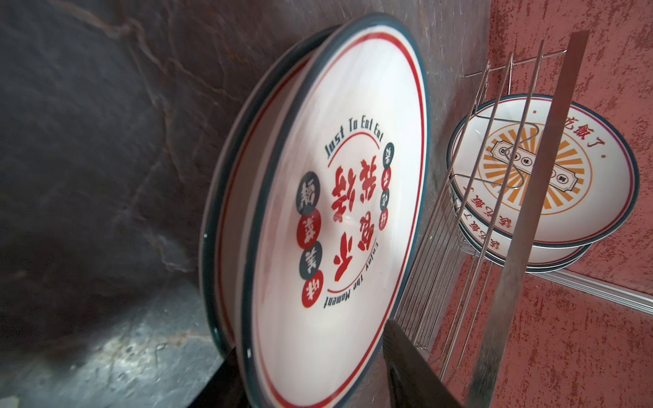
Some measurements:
Operator: Is the distance from the camera to the spot at (367, 53) smaller than the distance from the camera to the spot at (270, 189)?
Robot: no
Operator: Find the depth of the spot at (85, 307). Use cm.
Robot: 7.5 centimeters
Operator: If I'm looking through this camera, how far away is the spot at (109, 338) (cm)?
Robot: 8.2 centimeters
Operator: How far away from the viewer does the spot at (90, 362) sit (cm)?
Robot: 7.9 centimeters
Operator: Check whether the spot at (253, 319) lies at a greater depth than the spot at (498, 126).
Robot: no
